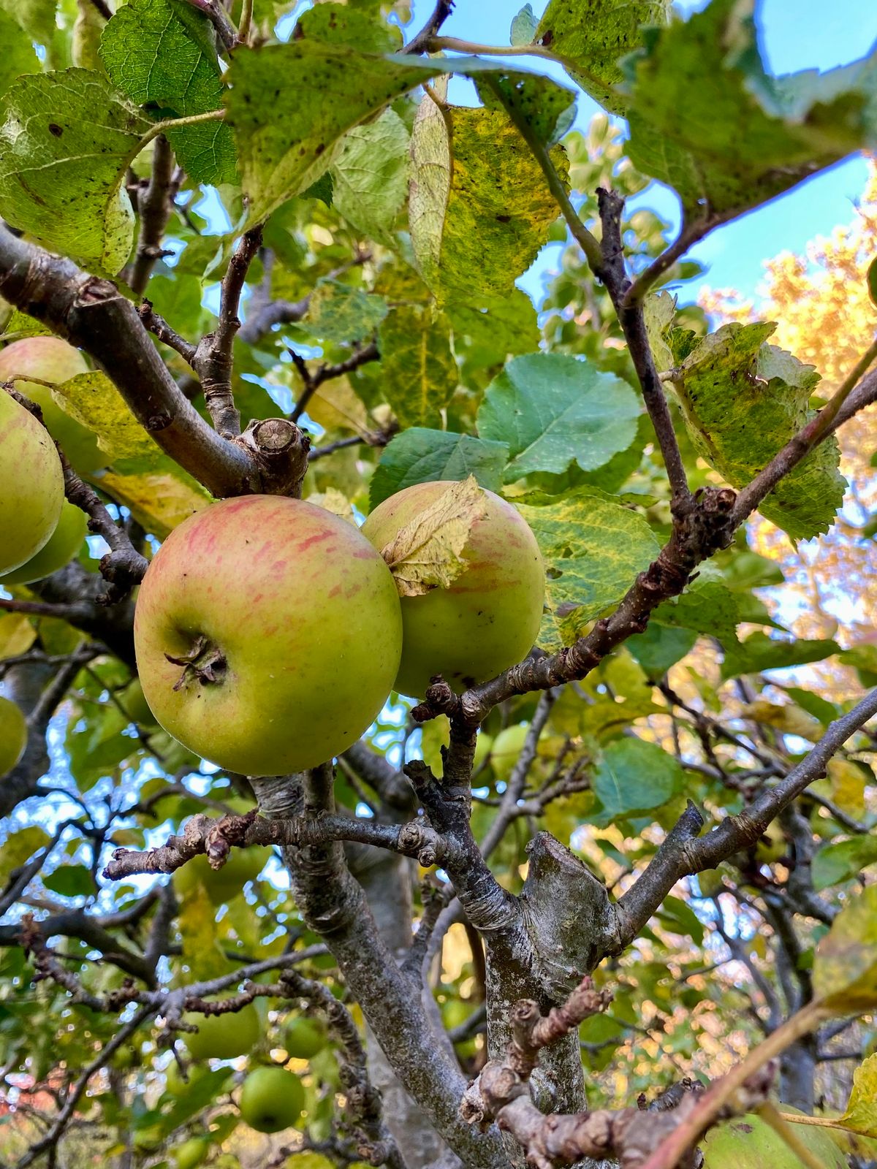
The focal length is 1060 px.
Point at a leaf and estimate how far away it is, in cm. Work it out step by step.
Location: (759, 422)
Opposite edges: (710, 336), (822, 530)
Size in the image = sqrt((822 - 710)**2 + (530 - 336)**2) = 224 px
Real size ~ 6.8 cm
Depth = focal length * real size / size in the image = 1060 * 6.8 / 224 = 32.2 cm
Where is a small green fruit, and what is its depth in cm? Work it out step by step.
Location: (224, 1034)
Opposite edges: (185, 1042), (261, 1026)
Size in the image = sqrt((261 - 185)**2 + (1042 - 1026)**2) = 78 px
Real size ~ 5.8 cm
Depth = focal length * real size / size in the image = 1060 * 5.8 / 78 = 78.8 cm
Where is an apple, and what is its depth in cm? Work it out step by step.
Location: (266, 634)
Opposite edges: (266, 496), (268, 774)
Size in the image = sqrt((268 - 266)**2 + (774 - 496)**2) = 278 px
Real size ~ 7.7 cm
Depth = focal length * real size / size in the image = 1060 * 7.7 / 278 = 29.4 cm
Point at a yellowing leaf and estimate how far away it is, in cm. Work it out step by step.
Location: (435, 541)
Opposite edges: (399, 593), (477, 484)
Size in the image = sqrt((477 - 399)**2 + (593 - 484)**2) = 134 px
Real size ~ 3.8 cm
Depth = focal length * real size / size in the image = 1060 * 3.8 / 134 = 30.1 cm
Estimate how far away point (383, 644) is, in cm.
29.8
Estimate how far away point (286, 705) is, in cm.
28.3
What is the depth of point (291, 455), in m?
0.319
